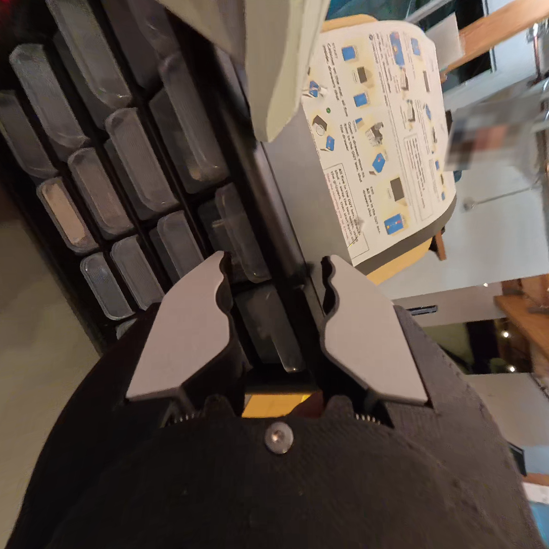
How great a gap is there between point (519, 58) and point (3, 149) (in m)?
4.371

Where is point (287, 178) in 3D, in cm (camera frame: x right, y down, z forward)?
(0.8, -5.6, 13.9)

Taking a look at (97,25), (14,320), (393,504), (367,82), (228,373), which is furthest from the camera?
(367,82)

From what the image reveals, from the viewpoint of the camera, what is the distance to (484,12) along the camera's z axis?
2.542 m

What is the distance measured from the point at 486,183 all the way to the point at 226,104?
15.777 feet

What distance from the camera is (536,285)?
174.69 inches

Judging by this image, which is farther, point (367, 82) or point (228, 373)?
point (367, 82)

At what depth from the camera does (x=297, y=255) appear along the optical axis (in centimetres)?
12.3

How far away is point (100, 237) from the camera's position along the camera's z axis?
0.186m

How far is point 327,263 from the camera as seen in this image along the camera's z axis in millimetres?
120

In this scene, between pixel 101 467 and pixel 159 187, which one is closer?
pixel 101 467

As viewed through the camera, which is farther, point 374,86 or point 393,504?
point 374,86

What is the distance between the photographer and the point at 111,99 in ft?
0.437

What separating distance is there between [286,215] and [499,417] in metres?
6.795

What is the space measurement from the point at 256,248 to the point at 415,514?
0.355 feet

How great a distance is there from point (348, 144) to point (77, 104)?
284 mm

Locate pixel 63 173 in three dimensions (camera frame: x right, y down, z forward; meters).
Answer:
(-0.155, -0.074, 0.177)

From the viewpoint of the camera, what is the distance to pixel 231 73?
10.8cm

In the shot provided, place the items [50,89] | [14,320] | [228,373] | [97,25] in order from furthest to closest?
[14,320] > [50,89] > [97,25] > [228,373]

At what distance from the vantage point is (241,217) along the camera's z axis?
124 millimetres

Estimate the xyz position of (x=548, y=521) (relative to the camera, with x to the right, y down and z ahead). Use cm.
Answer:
(473.2, 425.7, 403.1)

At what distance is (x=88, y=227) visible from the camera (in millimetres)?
185

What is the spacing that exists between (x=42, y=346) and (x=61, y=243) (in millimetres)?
84
